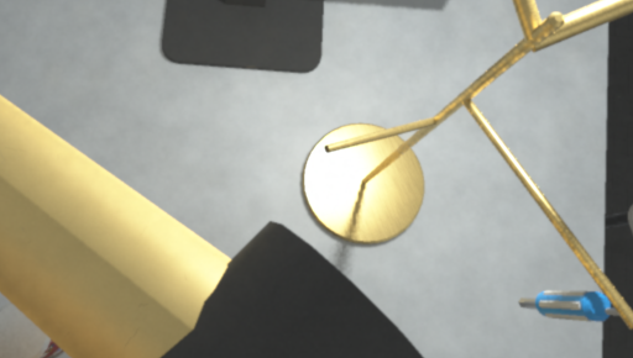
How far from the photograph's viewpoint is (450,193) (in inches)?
31.57

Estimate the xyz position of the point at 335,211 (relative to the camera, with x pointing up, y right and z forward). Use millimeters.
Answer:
(-41, 23, 763)

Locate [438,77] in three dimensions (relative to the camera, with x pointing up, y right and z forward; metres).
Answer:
(0.142, 0.166, 0.830)

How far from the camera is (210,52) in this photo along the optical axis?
783 mm

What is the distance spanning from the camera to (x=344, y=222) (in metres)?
0.762

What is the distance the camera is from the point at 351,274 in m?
0.765

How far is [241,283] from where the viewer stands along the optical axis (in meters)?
0.235

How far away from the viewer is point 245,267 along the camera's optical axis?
9.49 inches

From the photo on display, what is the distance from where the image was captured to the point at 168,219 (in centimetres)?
27.9

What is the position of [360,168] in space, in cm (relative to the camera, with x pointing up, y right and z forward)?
(1.4, 5.6, 77.7)

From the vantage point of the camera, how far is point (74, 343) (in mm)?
245

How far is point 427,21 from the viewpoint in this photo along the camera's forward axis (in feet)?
2.769
